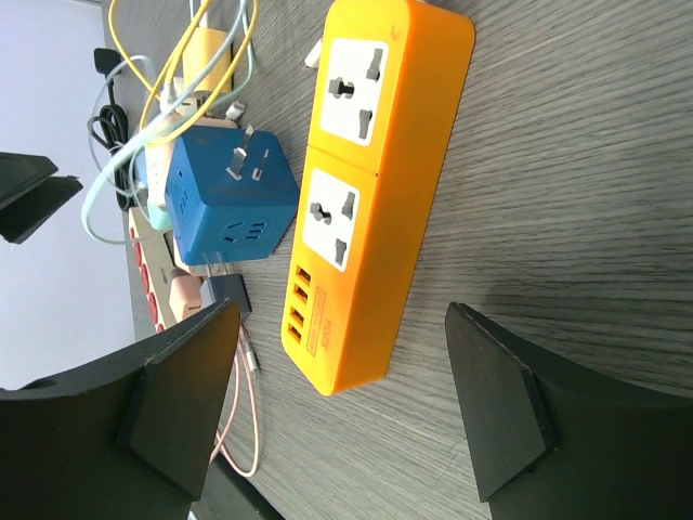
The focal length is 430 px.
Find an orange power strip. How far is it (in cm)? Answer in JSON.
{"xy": [395, 59], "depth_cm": 13.3}
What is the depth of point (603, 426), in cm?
6.0
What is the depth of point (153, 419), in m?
0.086
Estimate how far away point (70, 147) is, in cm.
76.2
